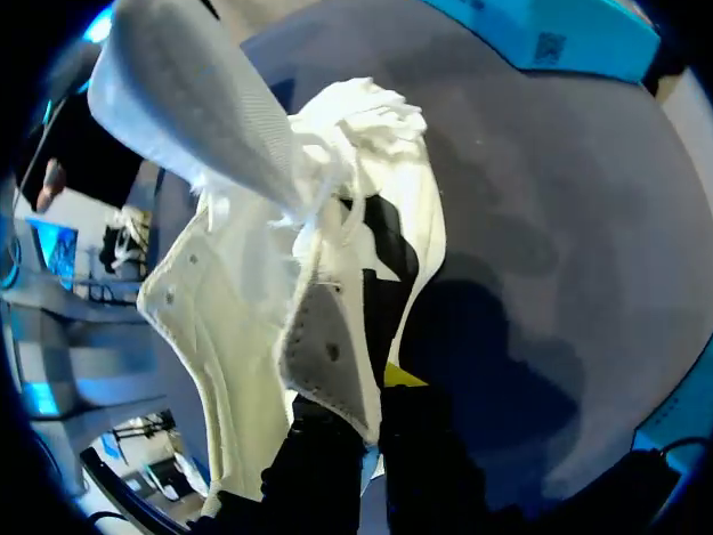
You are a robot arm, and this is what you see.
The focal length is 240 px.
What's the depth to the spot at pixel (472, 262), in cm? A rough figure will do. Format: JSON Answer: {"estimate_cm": 15}
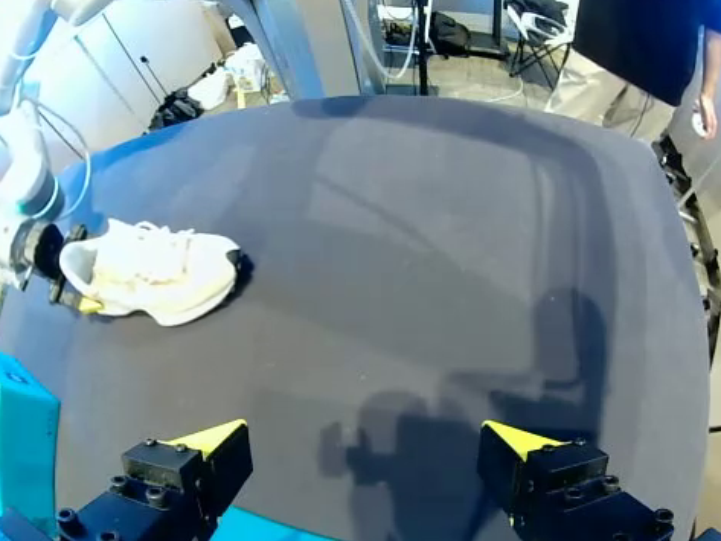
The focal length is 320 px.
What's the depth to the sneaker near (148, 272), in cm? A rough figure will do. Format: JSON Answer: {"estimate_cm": 32}
